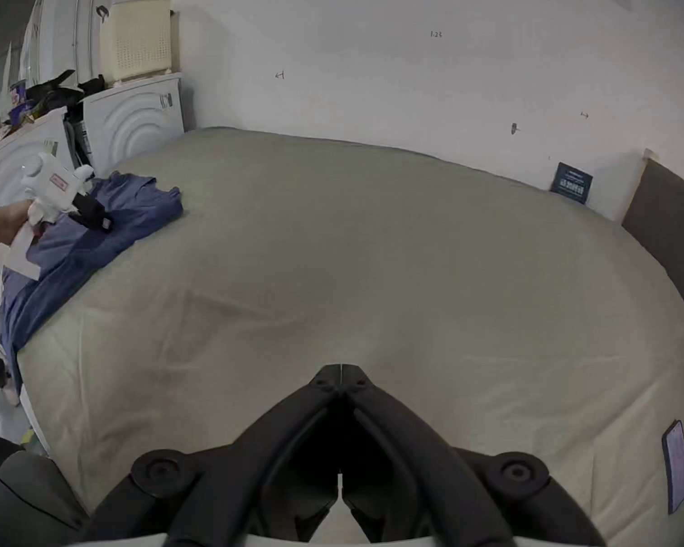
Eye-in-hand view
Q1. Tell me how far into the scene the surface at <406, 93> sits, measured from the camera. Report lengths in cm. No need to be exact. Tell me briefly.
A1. Approximately 77 cm.

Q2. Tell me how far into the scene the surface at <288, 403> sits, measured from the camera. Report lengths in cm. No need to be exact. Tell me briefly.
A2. Approximately 8 cm.

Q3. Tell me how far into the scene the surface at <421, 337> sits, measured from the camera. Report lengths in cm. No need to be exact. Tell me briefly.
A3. Approximately 27 cm.

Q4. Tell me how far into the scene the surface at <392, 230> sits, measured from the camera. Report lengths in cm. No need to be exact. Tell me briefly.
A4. Approximately 43 cm.

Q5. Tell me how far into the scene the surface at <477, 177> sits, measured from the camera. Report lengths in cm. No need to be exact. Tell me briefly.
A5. Approximately 71 cm.

